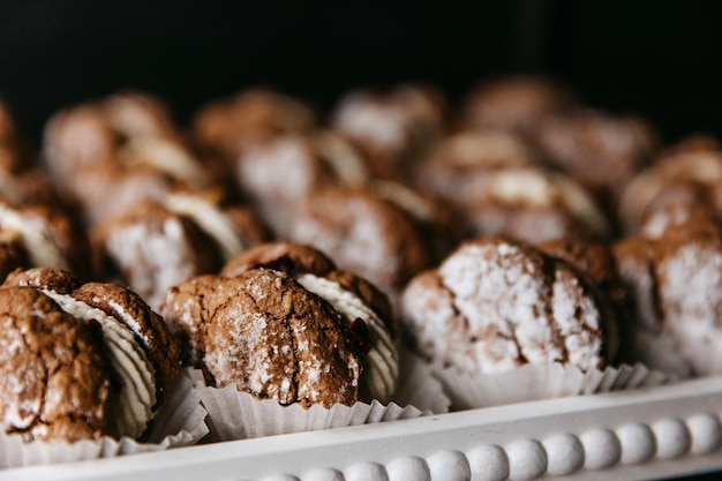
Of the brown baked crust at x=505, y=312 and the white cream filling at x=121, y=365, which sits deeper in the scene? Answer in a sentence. Of the brown baked crust at x=505, y=312 and the white cream filling at x=121, y=365, the one with the larger depth is the brown baked crust.
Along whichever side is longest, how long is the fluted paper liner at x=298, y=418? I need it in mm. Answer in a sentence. Based on the photo, the length of the fluted paper liner at x=298, y=418 is estimated at 53 mm.
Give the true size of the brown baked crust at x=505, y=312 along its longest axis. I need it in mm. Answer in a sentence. The true length of the brown baked crust at x=505, y=312, not its pixel size, is 52 mm.
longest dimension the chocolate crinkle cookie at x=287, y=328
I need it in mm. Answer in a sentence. Measured along its longest side, the chocolate crinkle cookie at x=287, y=328 is about 54 mm.
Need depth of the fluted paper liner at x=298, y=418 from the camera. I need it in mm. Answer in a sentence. From the viewpoint of this photo, the fluted paper liner at x=298, y=418 is 297 mm away.
